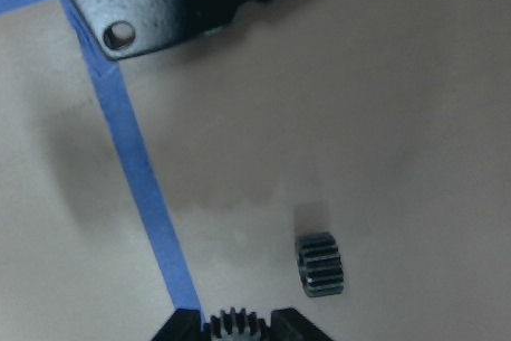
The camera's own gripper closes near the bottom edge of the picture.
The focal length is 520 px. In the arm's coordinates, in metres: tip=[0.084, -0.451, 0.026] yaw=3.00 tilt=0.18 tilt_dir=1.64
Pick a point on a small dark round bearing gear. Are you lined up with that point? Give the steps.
Small dark round bearing gear: at (318, 253)
Going straight down, the gripper lands at: (233, 332)
Gap right in the image ≈ 0.031 m
Gap up in the image ≈ 0.014 m
Image right, in the arm's axes = (cos(yaw), sin(yaw)) = (cos(3.00), sin(3.00)) = (-0.990, 0.141)
Image up, in the arm's axes = (-sin(yaw), cos(yaw)) = (-0.141, -0.990)
Move = gap right × image right + gap up × image up = 0.031 × (-0.990, 0.141) + 0.014 × (-0.141, -0.990) = (-0.033, -0.009) m
Goal = tip + move = (0.084, -0.451) + (-0.033, -0.009) = (0.051, -0.460) m
Distance to move = √((-0.033)² + (-0.009)²) = 0.034 m
Lined up (within 0.02 m)? 0.034 ≥ 0.02, so no
